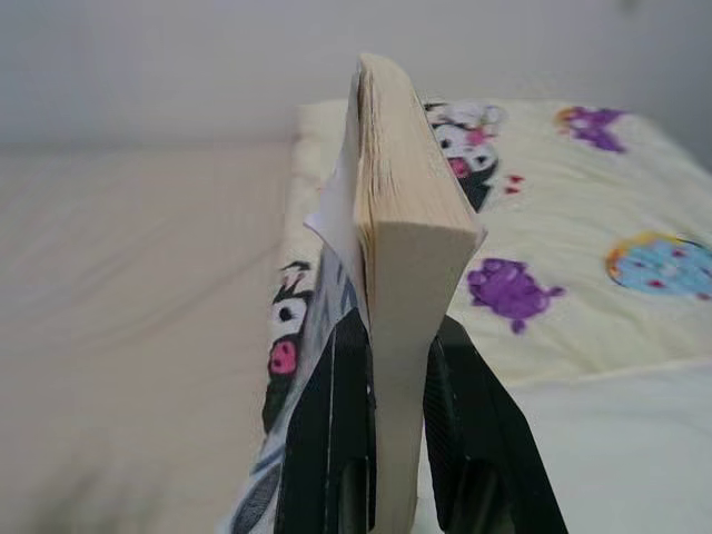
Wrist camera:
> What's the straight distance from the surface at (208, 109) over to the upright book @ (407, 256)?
about 90.5 cm
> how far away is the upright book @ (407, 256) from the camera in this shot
about 7.3 cm
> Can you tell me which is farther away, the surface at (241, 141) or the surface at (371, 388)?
the surface at (241, 141)
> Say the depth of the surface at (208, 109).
about 87.6 cm
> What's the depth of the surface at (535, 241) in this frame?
about 60.7 cm
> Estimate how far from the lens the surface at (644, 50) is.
about 85.0 cm
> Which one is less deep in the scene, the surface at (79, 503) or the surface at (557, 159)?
the surface at (79, 503)
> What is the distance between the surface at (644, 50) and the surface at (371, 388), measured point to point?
about 103.8 cm
